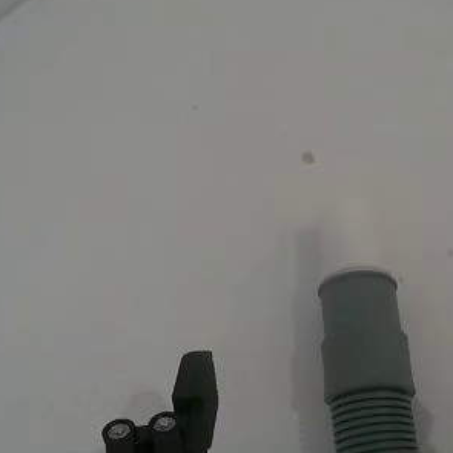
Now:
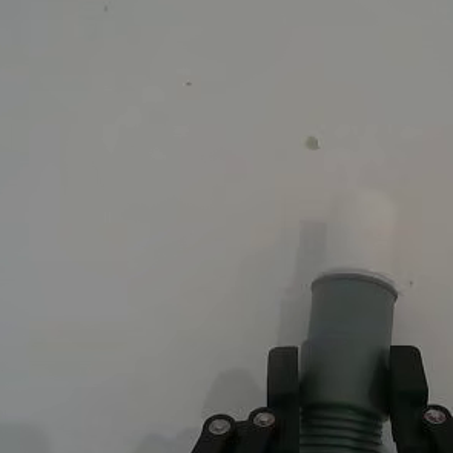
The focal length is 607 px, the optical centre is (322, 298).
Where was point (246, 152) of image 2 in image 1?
[247, 169]
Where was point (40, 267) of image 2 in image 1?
[61, 279]
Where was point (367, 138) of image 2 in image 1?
[358, 152]
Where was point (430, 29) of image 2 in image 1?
[414, 52]
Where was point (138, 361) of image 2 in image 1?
[153, 360]
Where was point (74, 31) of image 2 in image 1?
[86, 64]
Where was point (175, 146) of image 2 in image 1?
[182, 165]
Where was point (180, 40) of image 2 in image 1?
[184, 69]
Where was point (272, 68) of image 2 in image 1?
[269, 91]
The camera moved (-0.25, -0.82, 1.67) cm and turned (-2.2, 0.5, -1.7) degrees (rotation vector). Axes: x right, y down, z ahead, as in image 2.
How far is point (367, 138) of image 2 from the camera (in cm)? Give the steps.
Match in image 1: (358, 152)
Lens distortion: small
Corrected for the turn = (358, 152) rotated by (2.2, -0.5, 1.7) degrees = (358, 128)
Parallax in y = 128 - 138 = -10 px
Pixels from centre = 128 - 298 = -170 px
Depth = (focal length * move down - pixels from centre * move ahead) / parallax = (607 * (-0.82) - (-170) * 1.67) / (-10) = (-497.74 - (-283.9)) / (-10) = -213.84 / (-10) = 21.4 cm
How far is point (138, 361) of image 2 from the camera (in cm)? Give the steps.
Match in image 1: (153, 360)
Lens distortion: small
Corrected for the turn = (153, 360) rotated by (2.2, -0.5, 1.7) degrees = (146, 332)
Parallax in y = 332 - 361 = -29 px
Pixels from centre = 332 - 298 = 34 px
Depth = (focal length * move down - pixels from centre * move ahead) / parallax = (607 * (-0.82) - 34 * 1.67) / (-29) = (-497.74 - 56.78) / (-29) = -554.52 / (-29) = 19.1 cm
